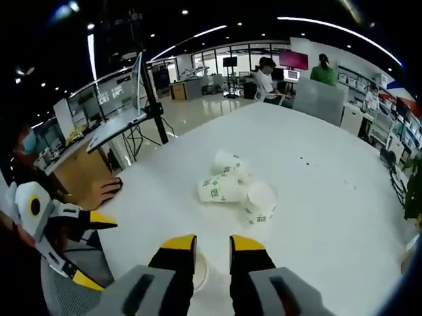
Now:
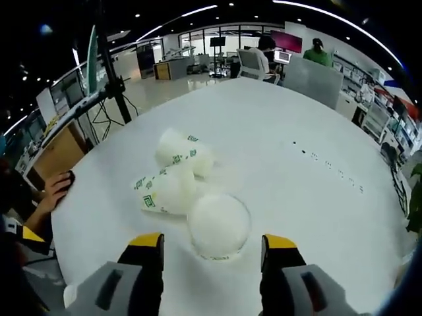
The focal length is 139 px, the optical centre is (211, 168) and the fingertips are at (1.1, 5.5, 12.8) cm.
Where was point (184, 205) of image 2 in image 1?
[237, 195]
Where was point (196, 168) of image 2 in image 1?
[238, 177]
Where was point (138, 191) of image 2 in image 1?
[206, 187]
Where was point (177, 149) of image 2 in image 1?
[226, 163]
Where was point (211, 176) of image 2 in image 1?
[248, 181]
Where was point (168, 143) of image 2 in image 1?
[221, 159]
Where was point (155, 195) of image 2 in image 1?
[221, 188]
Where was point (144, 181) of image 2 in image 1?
[210, 180]
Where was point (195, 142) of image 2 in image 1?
[238, 158]
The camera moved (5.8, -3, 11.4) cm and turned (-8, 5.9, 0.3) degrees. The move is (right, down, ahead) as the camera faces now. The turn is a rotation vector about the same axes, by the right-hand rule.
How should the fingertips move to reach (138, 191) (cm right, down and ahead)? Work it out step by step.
Match in image 1: (206, 187)
Lens distortion: too large to triangulate
Depth by eye: about 16.4 cm
Right of the camera: about -9.7 cm
Down from the camera: about 3.1 cm
Offset = (right, down, depth) - fingertips = (-9.7, 3.1, 16.4) - (1.1, 5.5, 12.8) = (-10.8, -2.4, 3.6) cm
Between the fingers? no
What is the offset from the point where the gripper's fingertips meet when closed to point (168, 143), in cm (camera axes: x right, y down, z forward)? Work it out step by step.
Match in image 1: (221, 159)
Lens distortion: small
With the camera's turn undone = (221, 159) rotated by (8, -5.9, -0.3) degrees = (207, 139)
Disparity in x = 207 - 168 = 39 px
Pixels from centre = 207 - 211 = -4 px
Depth = (focal length * move right - pixels from centre * move ahead) / disparity = (139 * 5.8 - (-4) * 11.4) / 39 = (806.2 - (-45.6)) / 39 = 851.8 / 39 = 21.8 cm
Right of the camera: about -7.2 cm
Down from the camera: about -4.1 cm
Offset = (right, down, depth) - fingertips = (-7.2, -4.1, 21.8) - (1.1, 5.5, 12.8) = (-8.3, -9.6, 9.0) cm
Between the fingers? no
